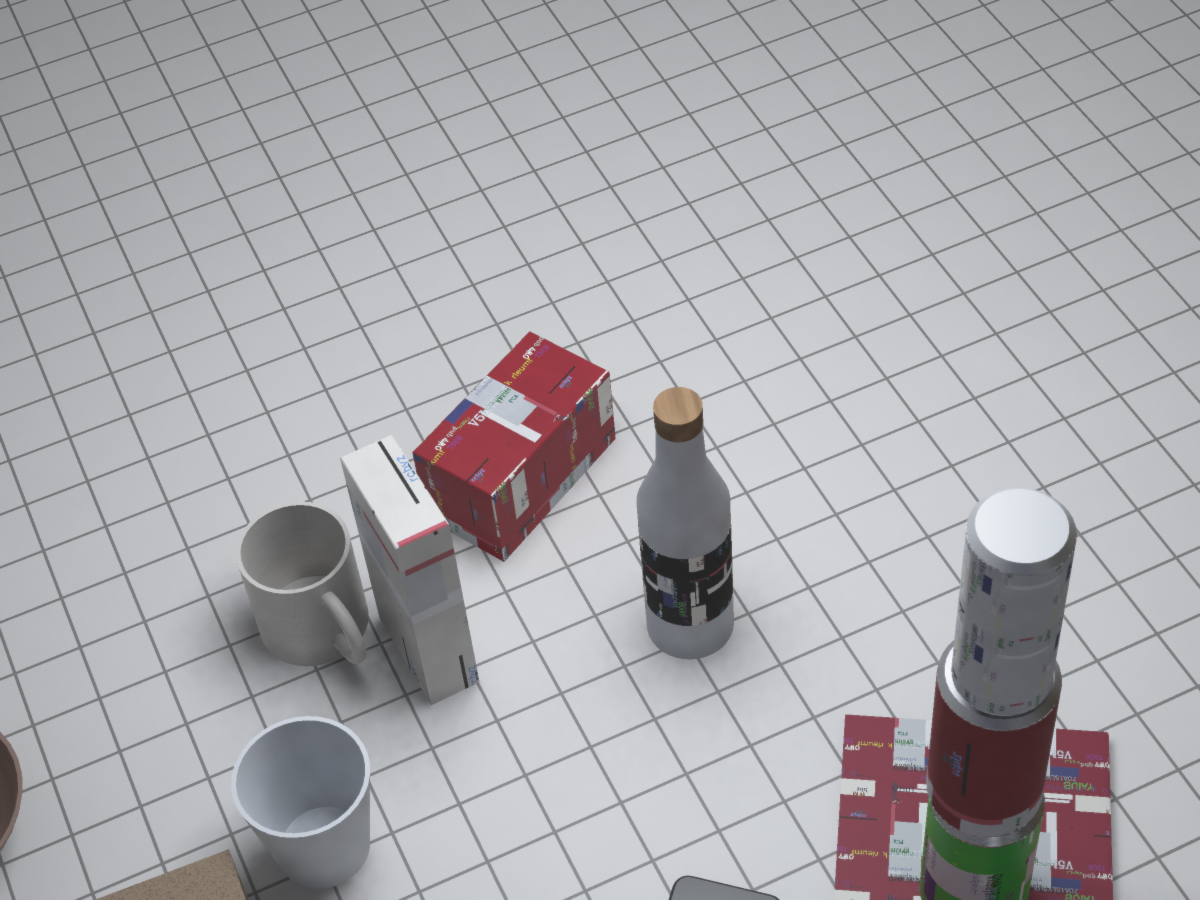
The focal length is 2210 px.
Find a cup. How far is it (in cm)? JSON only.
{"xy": [306, 796], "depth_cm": 143.1}
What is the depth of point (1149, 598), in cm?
150.7
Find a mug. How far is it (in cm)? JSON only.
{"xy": [301, 561], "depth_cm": 154.5}
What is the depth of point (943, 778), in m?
1.23
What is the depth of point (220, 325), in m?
1.72
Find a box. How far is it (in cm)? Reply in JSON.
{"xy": [517, 444], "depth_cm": 152.9}
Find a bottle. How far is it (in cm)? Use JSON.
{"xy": [685, 535], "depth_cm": 139.2}
